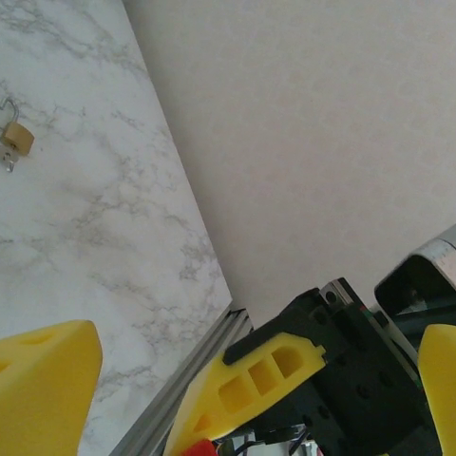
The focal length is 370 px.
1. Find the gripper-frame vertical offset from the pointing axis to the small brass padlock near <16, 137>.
Down by 2.3 centimetres.
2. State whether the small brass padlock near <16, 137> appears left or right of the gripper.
Left!
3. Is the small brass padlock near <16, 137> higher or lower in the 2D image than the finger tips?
Higher.
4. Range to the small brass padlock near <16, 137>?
Roughly 33.9 centimetres.
